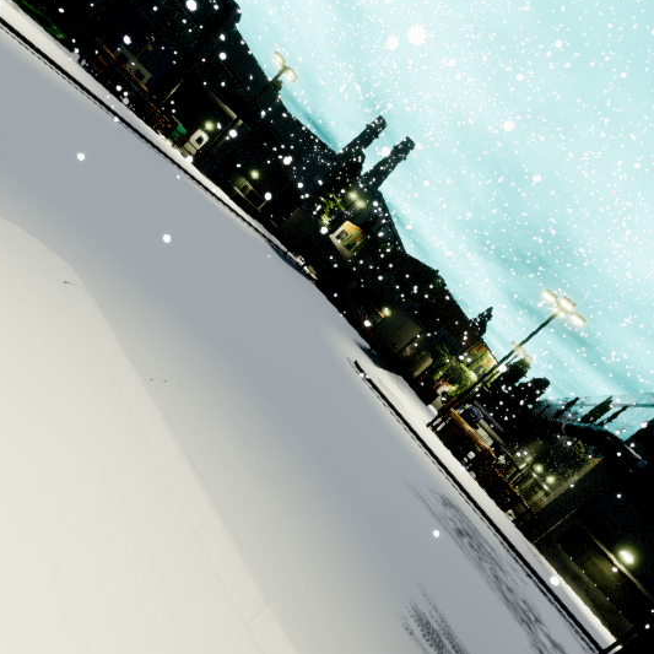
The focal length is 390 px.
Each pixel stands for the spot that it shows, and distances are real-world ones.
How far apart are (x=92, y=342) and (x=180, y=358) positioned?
2.01 m

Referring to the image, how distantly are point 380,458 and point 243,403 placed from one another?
5.83 metres

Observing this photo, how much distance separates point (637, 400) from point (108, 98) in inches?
1387

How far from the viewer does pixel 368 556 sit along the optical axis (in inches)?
255

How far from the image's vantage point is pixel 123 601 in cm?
268

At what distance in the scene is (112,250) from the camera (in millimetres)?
7398

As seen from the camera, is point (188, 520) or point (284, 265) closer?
point (188, 520)

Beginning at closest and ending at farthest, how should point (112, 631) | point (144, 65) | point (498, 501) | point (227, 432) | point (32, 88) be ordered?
point (112, 631) → point (227, 432) → point (32, 88) → point (498, 501) → point (144, 65)

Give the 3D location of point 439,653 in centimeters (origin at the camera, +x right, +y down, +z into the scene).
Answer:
(169, 488, 603)

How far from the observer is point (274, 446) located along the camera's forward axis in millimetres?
6727

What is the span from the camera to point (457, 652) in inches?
255

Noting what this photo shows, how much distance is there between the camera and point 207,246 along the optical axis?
1417cm

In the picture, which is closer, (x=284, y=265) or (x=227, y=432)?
(x=227, y=432)

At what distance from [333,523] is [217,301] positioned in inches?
244

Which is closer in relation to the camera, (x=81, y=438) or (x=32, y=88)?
(x=81, y=438)

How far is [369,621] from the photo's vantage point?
17.2 feet

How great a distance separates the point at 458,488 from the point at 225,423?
14058 millimetres

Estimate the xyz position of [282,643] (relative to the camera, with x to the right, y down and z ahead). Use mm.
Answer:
(-382, 2708, 3428)

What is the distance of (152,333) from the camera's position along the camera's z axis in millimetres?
6280

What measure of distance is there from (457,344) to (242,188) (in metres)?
26.1

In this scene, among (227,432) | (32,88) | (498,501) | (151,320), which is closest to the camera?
(227,432)

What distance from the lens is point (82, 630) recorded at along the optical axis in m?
2.39

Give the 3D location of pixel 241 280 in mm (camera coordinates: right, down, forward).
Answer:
(-3146, -1722, 14252)
